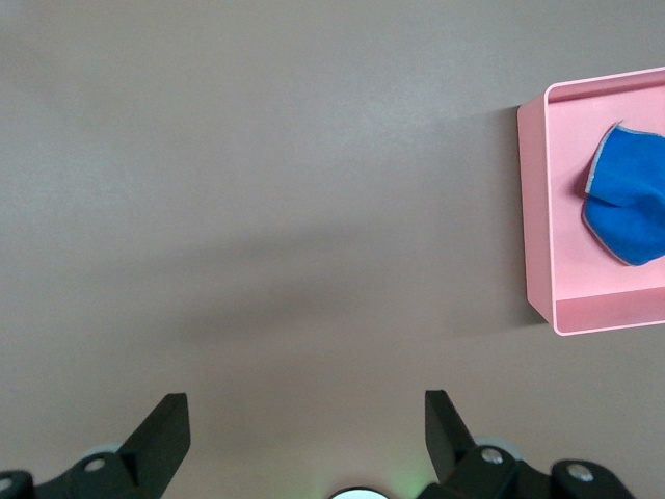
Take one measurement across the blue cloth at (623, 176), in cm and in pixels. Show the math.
Real size: about 19.1 cm
Edge pixels: (623, 128), (623, 261)
Size in pixels = 261 - 128 = 133 px
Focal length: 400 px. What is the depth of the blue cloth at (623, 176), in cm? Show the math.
Distance from the camera = focal length * real size / size in pixels = 400 * 19.1 / 133 = 57.4 cm
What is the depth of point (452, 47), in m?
0.56
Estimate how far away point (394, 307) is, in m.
0.64
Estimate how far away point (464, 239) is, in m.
0.61
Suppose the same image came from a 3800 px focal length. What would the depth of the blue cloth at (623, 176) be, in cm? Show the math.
Distance from the camera = focal length * real size / size in pixels = 3800 * 19.1 / 133 = 545.7 cm
